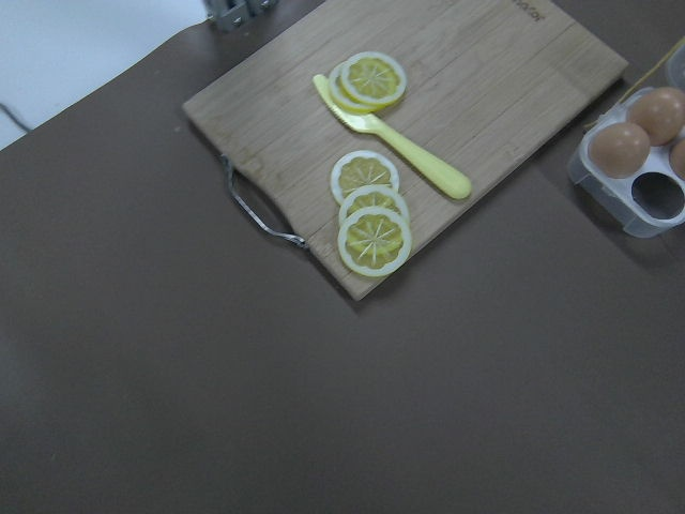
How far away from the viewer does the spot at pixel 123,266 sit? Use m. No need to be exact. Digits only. 0.43
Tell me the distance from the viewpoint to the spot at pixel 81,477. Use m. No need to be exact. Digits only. 0.38
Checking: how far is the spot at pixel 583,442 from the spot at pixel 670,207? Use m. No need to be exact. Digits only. 0.20
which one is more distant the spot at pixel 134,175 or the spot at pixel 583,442 spot at pixel 134,175
